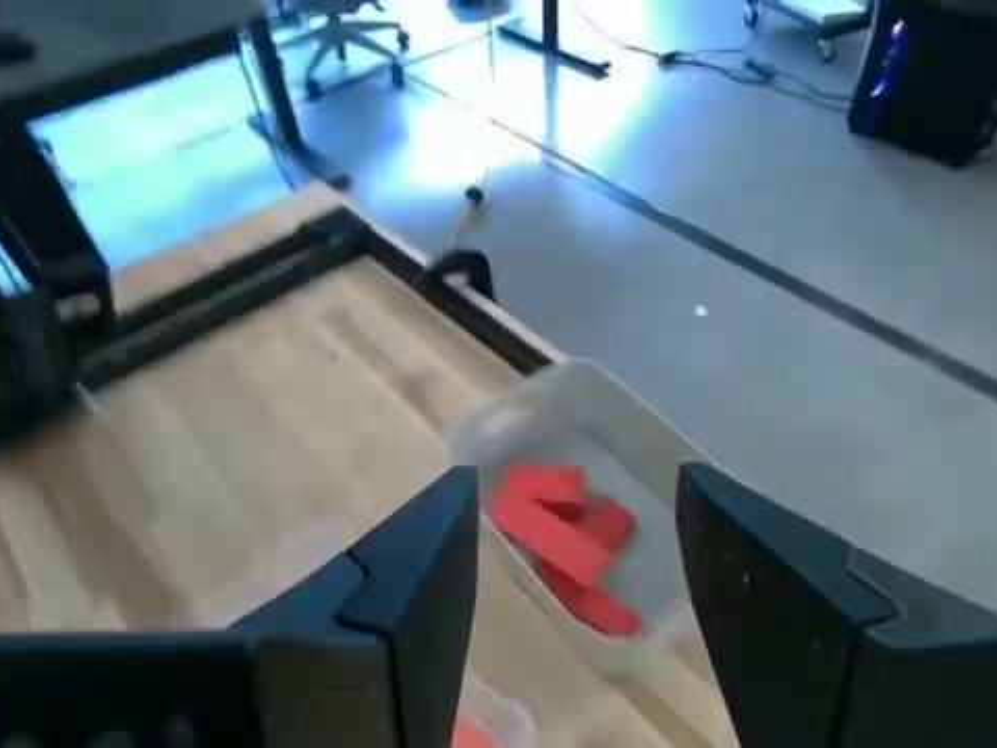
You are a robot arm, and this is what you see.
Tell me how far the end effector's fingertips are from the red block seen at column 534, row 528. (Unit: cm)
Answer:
Approximately 36.9 cm
